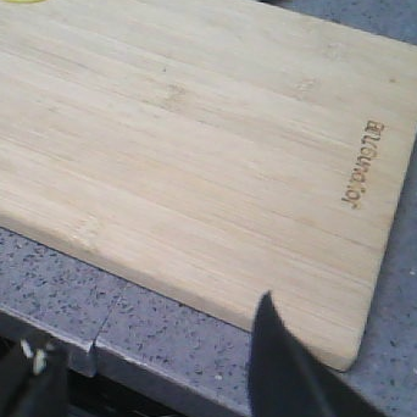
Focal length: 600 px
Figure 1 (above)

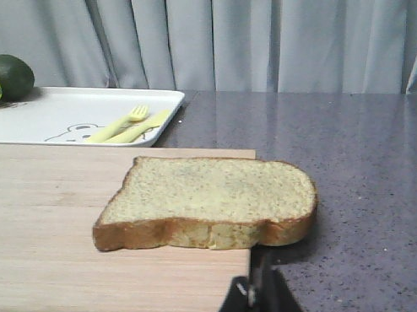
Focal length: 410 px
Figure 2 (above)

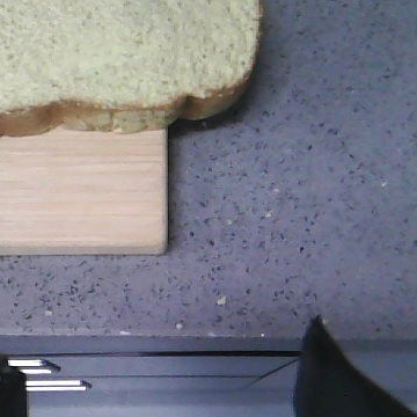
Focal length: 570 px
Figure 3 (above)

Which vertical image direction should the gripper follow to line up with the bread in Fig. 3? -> up
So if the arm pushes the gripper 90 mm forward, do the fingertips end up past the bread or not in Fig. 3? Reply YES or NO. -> NO
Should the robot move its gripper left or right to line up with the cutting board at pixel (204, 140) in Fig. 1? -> right
